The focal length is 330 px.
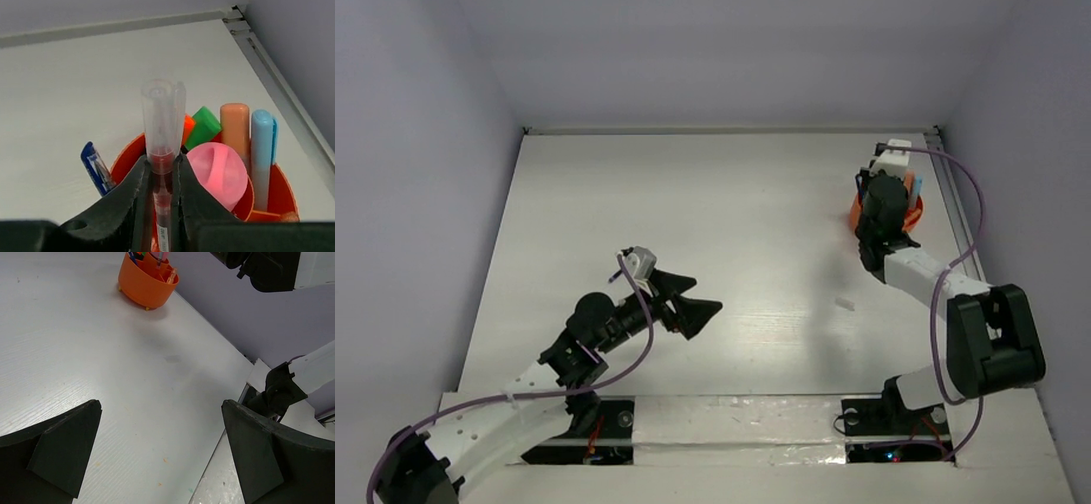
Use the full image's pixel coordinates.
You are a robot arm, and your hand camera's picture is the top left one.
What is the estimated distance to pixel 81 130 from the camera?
1.227 ft

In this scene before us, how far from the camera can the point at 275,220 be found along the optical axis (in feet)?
0.785

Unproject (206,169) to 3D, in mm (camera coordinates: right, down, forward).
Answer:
(23, 25, 190)

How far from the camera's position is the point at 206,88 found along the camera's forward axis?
0.433 meters

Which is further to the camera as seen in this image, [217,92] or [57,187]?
[217,92]

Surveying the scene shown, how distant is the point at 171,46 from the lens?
47.1 cm

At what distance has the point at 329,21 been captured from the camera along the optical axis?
0.401m

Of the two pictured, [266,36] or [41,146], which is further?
[266,36]

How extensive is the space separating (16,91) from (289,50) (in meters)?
0.378

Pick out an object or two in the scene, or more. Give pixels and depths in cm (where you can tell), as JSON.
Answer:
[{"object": "light blue marker", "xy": [263, 147], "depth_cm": 25.1}, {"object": "green cap", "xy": [205, 124], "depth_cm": 26.2}, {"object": "thin red pen", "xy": [163, 119]}, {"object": "blue pen", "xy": [95, 165], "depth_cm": 22.5}, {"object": "orange marker", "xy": [236, 130], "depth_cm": 26.1}, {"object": "orange holder", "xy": [279, 188], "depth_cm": 26.7}]

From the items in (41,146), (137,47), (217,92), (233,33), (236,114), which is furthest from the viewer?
(233,33)

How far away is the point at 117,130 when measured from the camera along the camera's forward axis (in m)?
0.381

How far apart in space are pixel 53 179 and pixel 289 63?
1.194 ft

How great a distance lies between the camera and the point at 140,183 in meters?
0.109

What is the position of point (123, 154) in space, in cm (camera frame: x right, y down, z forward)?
(-3.5, 2.3, 26.5)

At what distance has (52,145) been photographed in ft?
1.179

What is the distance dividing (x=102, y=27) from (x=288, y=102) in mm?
288

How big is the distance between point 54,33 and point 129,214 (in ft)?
1.419
